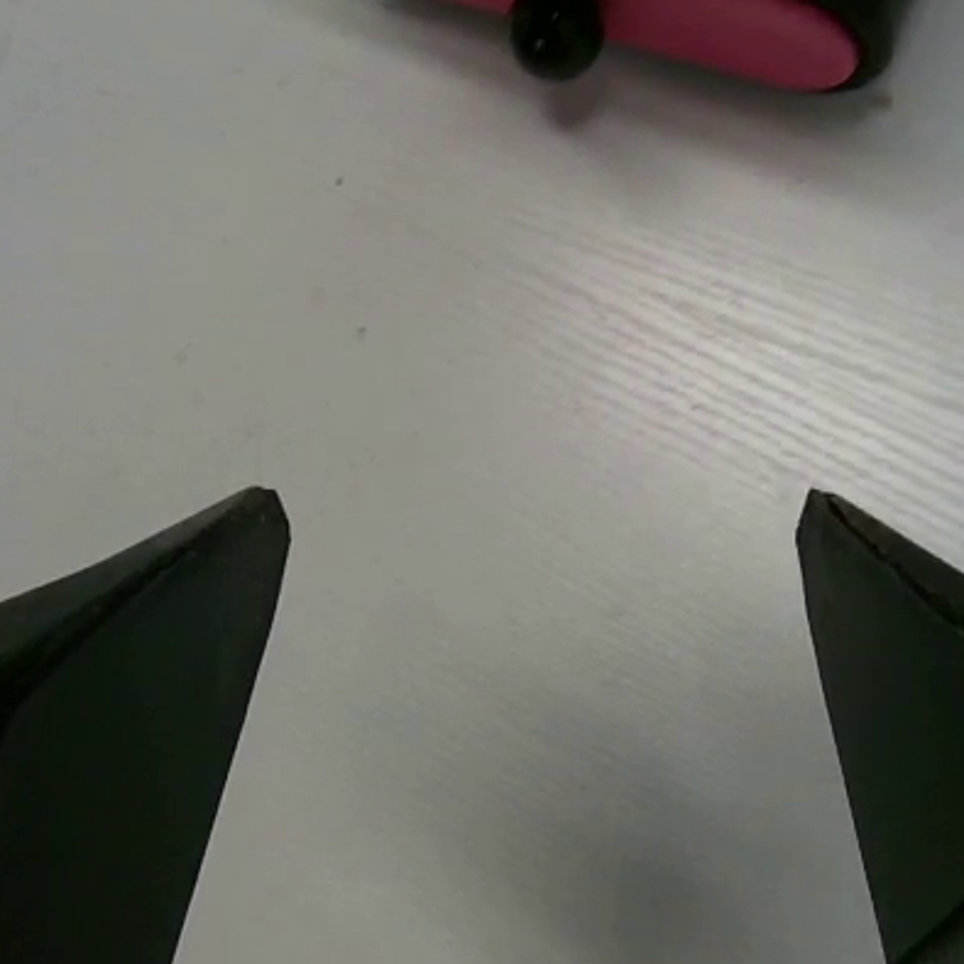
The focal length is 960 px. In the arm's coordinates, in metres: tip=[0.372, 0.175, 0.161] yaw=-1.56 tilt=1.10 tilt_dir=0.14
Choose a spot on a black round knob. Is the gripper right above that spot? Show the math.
Black round knob: pixel (556, 18)
Where the gripper would land: (681, 556)
Gap right in the picture ≈ -0.027 m
Gap up in the picture ≈ 0.156 m
Picture right, in the arm's axes = (cos(yaw), sin(yaw)) = (cos(-1.56), sin(-1.56)) = (0.011, -1.000)
Picture up, in the arm's axes = (-sin(yaw), cos(yaw)) = (1.000, 0.011)
Move = gap right * picture right + gap up * picture up = -0.027 * (0.011, -1.000) + 0.156 * (1.000, 0.011) = (0.156, 0.029) m
New position = tip + move = (0.372, 0.175) + (0.156, 0.029) = (0.528, 0.204) m
Length of the move = sqrt(0.156^2 + 0.029^2) = 0.159 m
Lined up (within 0.02 m)? 0.159 >= 0.02, so no
